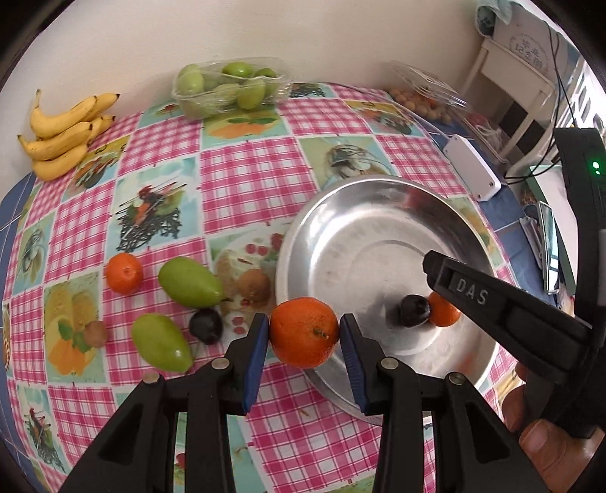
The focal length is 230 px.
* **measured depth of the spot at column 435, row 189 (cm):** 27
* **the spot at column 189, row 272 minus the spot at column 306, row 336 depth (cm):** 5
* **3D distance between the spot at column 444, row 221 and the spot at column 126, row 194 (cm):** 38
